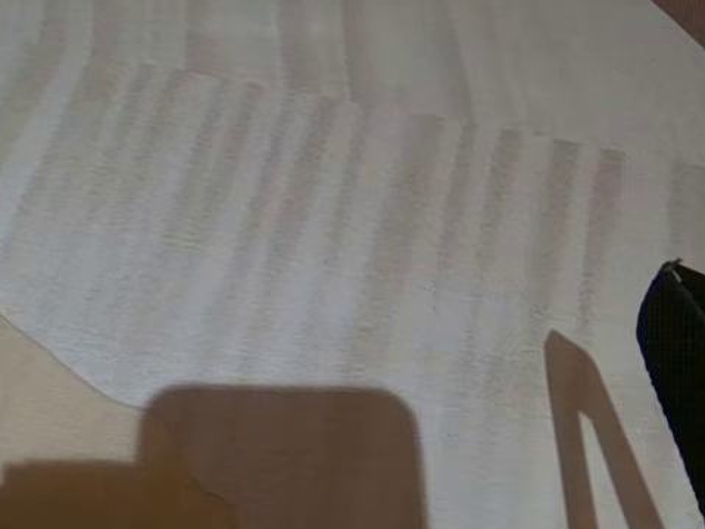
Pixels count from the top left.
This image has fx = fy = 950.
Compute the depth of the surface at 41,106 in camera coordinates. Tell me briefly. Maybe 0.175 m.
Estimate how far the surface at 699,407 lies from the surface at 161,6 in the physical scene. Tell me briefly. 0.133 m
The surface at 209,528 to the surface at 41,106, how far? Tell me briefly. Just about 0.085 m.
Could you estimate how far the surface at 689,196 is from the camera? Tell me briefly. Looks like 0.197 m.
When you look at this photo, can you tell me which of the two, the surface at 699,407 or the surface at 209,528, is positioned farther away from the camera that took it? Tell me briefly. The surface at 209,528 is farther.
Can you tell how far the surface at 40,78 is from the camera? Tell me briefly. Maybe 0.177 m.
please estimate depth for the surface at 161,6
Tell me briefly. It's about 0.192 m away.
